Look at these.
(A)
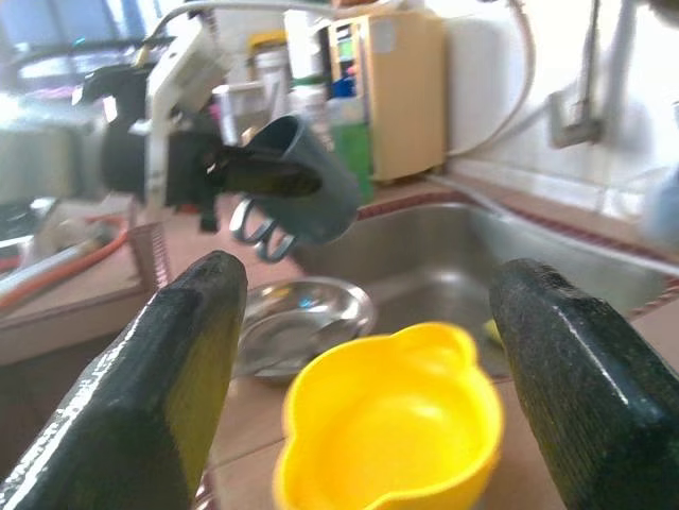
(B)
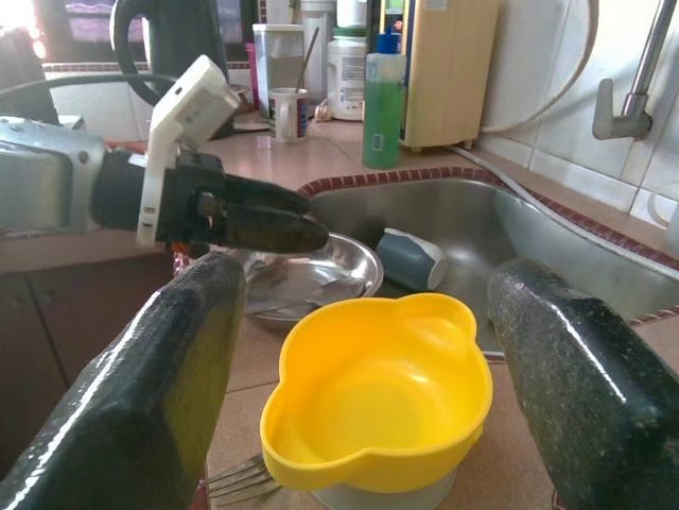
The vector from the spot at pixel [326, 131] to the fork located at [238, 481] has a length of 788 mm.
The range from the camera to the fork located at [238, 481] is 230 mm.
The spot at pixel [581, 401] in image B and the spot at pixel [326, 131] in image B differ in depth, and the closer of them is the spot at pixel [581, 401] in image B.
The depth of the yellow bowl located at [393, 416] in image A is 261 mm.
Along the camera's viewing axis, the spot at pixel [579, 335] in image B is 67 mm out.
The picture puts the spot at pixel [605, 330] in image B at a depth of 66 mm.
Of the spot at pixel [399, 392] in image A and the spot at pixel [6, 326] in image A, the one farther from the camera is the spot at pixel [6, 326] in image A.
